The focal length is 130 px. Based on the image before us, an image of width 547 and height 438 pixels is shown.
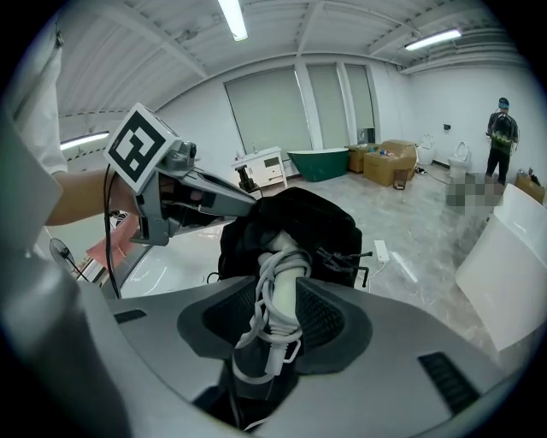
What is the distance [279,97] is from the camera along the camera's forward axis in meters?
2.258

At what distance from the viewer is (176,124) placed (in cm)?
223.0

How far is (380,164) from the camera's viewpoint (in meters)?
1.668

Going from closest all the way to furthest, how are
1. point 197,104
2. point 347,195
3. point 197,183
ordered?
1. point 197,183
2. point 347,195
3. point 197,104

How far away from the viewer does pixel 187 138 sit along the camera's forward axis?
2426 millimetres

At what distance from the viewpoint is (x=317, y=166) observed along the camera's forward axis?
90.70 inches

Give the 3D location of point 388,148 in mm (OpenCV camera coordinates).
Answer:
(1966, -1136, 1673)

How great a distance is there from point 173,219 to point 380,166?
2517 millimetres

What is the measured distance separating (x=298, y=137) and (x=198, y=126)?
229.9 cm

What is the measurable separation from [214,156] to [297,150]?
6.364 feet

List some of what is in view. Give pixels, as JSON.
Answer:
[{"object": "bag", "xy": [298, 218]}, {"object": "handle", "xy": [280, 277]}]

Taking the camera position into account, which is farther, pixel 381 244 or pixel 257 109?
pixel 257 109

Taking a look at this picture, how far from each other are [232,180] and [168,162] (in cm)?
311.4

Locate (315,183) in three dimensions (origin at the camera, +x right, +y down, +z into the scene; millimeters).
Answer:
(804, -601, 2451)

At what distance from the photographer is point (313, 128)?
8.213ft

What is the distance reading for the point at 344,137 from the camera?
267.7 centimetres

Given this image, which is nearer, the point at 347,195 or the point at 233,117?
the point at 347,195

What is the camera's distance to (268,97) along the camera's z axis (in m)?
2.252
